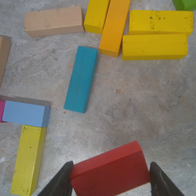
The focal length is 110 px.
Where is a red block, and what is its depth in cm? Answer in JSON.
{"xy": [107, 157], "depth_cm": 8.8}
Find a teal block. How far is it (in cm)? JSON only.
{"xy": [80, 79], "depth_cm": 15.8}
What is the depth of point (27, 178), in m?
0.153
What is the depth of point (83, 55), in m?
0.161
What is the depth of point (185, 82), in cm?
16.6
